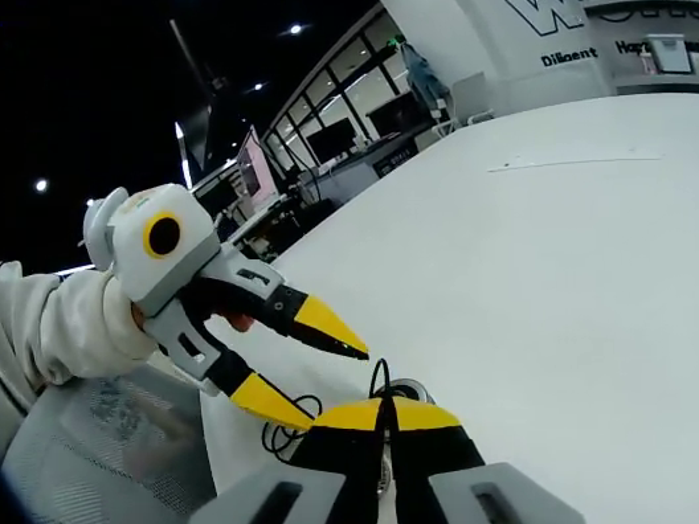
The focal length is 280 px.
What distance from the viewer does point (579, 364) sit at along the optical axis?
110 millimetres

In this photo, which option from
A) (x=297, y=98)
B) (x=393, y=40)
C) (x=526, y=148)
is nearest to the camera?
(x=526, y=148)

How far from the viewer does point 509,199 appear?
31.0 cm

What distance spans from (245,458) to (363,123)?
4.569 m

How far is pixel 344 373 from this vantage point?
224 mm

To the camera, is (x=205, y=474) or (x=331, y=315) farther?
(x=205, y=474)

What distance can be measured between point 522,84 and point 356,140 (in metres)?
1.759

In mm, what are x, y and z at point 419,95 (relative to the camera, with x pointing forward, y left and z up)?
(2195, -600, 1534)

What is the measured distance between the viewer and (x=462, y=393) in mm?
147

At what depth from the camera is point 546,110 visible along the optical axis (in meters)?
0.630

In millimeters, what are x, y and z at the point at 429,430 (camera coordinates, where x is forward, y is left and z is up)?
(74, -24, -53)

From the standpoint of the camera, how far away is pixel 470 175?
1.513 feet

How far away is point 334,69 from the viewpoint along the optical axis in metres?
3.716

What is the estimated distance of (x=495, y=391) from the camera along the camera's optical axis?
134 millimetres

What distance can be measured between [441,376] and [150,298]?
7.69 inches

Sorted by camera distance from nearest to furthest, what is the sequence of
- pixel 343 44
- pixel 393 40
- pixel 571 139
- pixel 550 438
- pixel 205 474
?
pixel 550 438 → pixel 205 474 → pixel 571 139 → pixel 393 40 → pixel 343 44

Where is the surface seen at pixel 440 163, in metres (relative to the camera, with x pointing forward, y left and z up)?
(0.654, -0.225, 0.252)

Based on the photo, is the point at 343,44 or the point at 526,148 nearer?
the point at 526,148

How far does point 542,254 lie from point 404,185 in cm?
47.4

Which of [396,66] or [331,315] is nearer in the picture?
[331,315]

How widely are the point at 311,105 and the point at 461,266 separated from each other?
204.47 inches

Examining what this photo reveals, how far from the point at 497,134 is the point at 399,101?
263.0cm

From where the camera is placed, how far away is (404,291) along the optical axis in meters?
0.278
